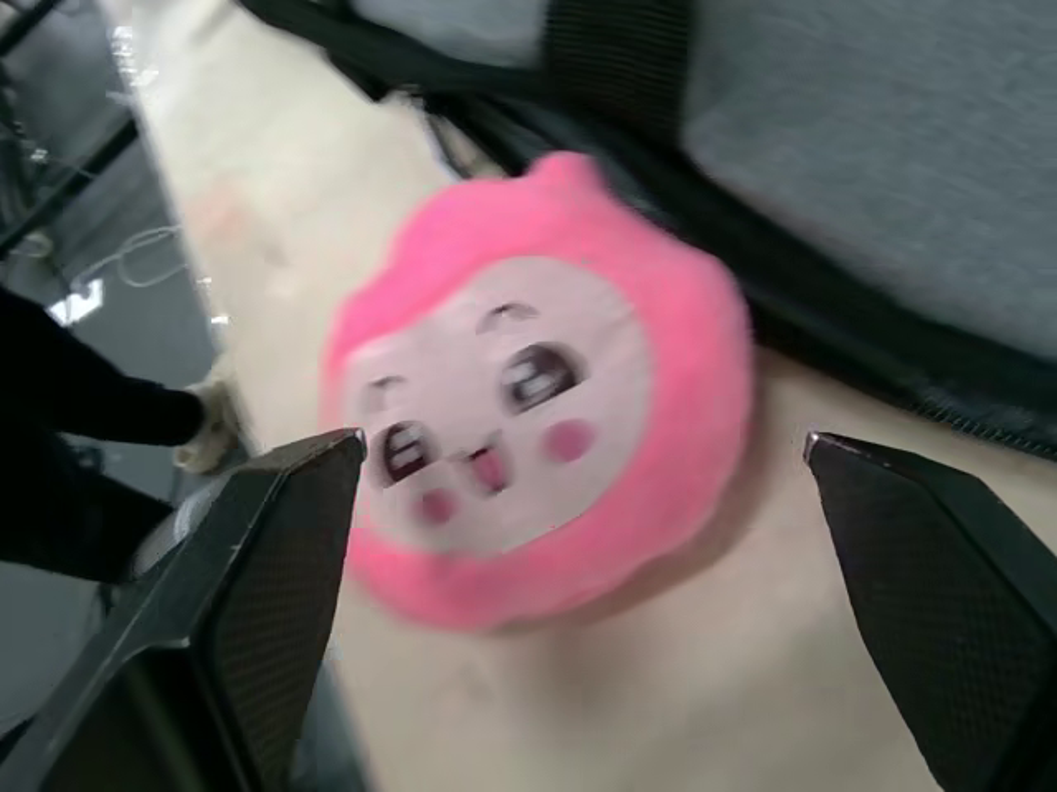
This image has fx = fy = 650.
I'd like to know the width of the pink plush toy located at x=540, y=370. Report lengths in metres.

I'd put it at 0.090 m.

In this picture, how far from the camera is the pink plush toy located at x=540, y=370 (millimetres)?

126 mm.

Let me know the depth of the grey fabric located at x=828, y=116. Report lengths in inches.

Roughly 4.4 in.

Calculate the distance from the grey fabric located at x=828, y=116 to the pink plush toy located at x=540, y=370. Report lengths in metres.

Approximately 0.068 m.

